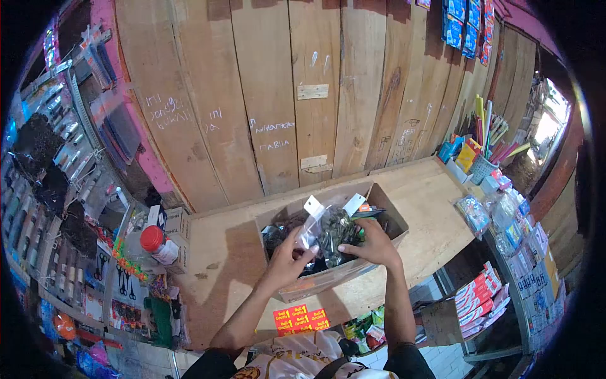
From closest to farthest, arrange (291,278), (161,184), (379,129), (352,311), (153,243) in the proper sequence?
(291,278)
(153,243)
(352,311)
(161,184)
(379,129)

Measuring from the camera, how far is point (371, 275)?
642mm

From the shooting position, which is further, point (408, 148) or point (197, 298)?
point (408, 148)

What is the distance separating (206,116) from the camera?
0.625m

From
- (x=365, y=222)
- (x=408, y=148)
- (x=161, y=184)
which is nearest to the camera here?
(x=365, y=222)

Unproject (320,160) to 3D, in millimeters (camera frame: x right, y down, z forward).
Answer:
(120, -135, 897)

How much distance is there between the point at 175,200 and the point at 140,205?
0.227 m

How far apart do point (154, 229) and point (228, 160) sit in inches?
16.36

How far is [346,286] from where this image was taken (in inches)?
24.53

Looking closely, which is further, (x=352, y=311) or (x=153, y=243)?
(x=352, y=311)

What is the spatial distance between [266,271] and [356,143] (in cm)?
72.4

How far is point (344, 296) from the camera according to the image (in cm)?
59.9

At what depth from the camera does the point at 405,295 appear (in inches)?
13.16

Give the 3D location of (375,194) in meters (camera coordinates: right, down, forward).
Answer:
(0.258, 0.017, 0.585)

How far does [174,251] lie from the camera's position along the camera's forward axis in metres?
0.578

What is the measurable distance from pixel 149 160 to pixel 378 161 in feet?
3.649

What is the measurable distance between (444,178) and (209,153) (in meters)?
1.291

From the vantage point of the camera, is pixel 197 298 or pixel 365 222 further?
pixel 197 298

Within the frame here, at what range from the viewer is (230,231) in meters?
0.787

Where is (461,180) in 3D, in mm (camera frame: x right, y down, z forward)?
(1073, -56, 903)

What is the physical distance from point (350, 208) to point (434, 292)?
1.444 m

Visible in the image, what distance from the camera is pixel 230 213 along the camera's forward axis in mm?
873

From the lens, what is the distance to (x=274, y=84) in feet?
1.991
